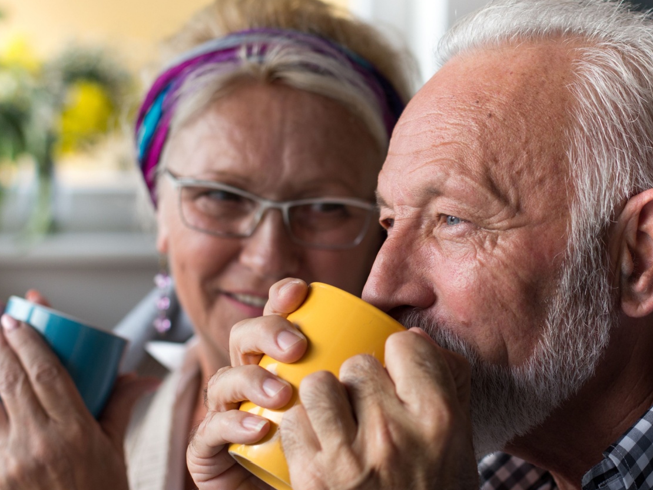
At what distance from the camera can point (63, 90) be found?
2.28 metres

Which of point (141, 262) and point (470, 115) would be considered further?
point (141, 262)

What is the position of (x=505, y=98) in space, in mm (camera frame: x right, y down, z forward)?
(181, -148, 786)

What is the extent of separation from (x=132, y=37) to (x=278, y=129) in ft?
4.59

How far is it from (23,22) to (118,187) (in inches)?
21.6

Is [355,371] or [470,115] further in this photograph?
[470,115]

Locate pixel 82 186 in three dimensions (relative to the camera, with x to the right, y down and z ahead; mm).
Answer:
(-737, -177, 2432)

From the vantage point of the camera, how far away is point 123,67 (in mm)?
2357

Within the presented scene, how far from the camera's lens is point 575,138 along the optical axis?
0.77 m

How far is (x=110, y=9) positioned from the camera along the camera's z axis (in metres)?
2.42

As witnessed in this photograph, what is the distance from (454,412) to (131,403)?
698 mm

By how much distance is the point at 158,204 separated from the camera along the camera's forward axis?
4.56ft

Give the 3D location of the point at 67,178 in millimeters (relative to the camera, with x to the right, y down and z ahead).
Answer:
(-788, -202, 2458)

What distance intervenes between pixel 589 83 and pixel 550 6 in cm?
13

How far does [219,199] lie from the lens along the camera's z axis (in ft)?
4.14

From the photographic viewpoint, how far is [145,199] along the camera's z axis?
1546 millimetres

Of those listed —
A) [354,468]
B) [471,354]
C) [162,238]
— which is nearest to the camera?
[354,468]

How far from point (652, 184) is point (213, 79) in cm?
72

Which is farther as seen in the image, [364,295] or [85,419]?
[85,419]

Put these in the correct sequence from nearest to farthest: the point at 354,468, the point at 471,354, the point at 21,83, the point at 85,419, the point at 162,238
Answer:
the point at 354,468
the point at 471,354
the point at 85,419
the point at 162,238
the point at 21,83

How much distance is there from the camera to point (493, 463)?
1078 millimetres

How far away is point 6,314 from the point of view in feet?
3.68

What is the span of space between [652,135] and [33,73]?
1887 millimetres
